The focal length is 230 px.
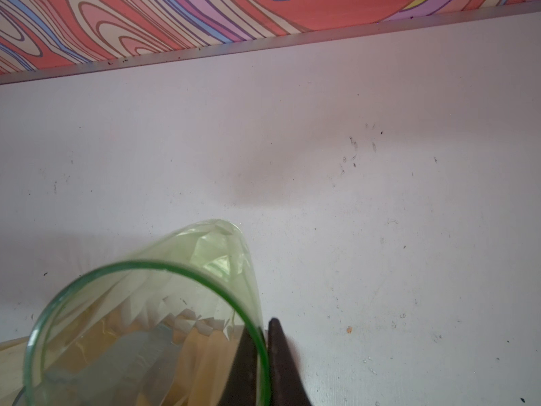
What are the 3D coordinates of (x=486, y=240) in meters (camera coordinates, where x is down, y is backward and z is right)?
(0.040, -0.277, 0.249)

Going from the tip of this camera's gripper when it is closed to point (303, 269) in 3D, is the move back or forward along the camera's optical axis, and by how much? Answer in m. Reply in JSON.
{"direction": "forward", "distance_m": 0.206}

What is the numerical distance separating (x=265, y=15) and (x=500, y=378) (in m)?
0.522

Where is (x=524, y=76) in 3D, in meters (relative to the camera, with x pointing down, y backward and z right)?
(-0.147, -0.300, 0.316)

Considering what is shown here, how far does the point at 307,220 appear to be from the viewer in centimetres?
31.0

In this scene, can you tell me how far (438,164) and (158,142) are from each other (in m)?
0.403

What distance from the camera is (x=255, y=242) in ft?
1.033

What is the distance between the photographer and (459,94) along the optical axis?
30.8 cm

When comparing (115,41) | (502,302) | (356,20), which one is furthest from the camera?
(115,41)

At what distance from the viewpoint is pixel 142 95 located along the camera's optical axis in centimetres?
38.4

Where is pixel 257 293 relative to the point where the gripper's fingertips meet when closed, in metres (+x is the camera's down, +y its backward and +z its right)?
(0.063, -0.209, -0.012)

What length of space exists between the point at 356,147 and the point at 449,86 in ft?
0.455

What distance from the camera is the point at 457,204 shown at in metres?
0.287

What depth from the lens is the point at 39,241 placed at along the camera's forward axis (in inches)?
14.52

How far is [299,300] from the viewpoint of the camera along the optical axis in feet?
0.968

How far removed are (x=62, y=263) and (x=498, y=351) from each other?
0.598m

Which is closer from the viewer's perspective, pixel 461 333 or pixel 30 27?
pixel 461 333

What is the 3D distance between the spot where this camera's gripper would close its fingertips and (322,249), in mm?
219

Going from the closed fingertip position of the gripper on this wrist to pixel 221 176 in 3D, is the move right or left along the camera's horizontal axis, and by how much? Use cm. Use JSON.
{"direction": "left", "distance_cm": 6.9}

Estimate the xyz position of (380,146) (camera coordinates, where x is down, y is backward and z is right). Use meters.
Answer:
(-0.070, -0.311, 0.146)

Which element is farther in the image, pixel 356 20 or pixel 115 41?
pixel 115 41

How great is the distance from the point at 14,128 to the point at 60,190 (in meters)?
0.185

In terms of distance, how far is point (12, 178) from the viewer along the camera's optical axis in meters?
0.399

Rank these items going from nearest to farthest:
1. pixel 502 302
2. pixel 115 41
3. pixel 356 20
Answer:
pixel 502 302
pixel 356 20
pixel 115 41

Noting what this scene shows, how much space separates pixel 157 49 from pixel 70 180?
0.884 feet

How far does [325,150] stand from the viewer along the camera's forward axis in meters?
0.321

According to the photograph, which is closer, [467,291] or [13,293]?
[467,291]
